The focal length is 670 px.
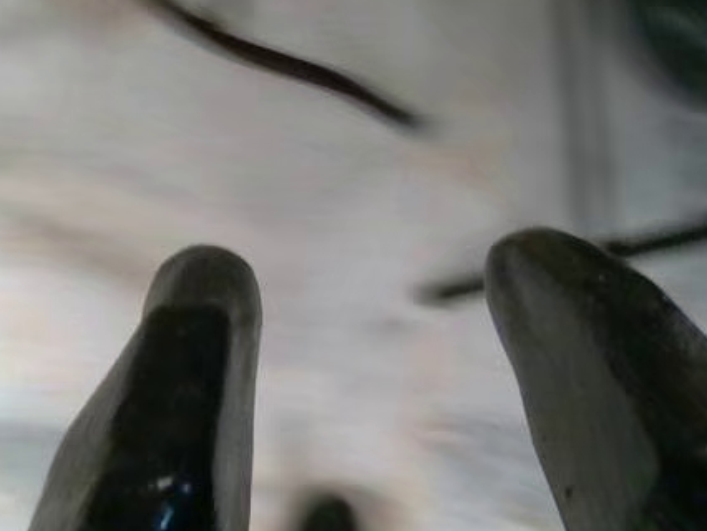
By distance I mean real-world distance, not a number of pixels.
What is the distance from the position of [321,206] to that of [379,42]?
206 millimetres

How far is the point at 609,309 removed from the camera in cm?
7.4

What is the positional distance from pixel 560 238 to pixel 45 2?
85.4 centimetres

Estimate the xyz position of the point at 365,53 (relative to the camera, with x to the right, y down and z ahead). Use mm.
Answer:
(14, -243, 782)

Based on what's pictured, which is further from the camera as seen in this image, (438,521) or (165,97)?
(165,97)

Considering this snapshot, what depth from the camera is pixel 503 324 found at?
100mm

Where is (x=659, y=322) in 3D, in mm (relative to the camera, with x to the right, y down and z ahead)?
(32, 6, 72)

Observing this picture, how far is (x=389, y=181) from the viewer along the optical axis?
29.71 inches

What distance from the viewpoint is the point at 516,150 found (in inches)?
29.92

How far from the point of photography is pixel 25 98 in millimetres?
768

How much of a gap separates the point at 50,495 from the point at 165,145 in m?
0.731

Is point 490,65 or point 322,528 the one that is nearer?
point 322,528

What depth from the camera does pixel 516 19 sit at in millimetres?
786

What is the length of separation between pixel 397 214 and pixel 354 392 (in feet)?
0.675

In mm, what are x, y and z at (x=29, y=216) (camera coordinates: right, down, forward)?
(-368, -56, 742)

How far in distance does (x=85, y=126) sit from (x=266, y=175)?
22.0 centimetres

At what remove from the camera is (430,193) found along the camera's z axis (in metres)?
0.752

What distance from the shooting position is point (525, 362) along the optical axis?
0.305ft

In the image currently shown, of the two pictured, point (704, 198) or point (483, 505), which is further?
point (704, 198)

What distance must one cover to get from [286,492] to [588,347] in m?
0.598

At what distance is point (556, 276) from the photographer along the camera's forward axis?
83mm
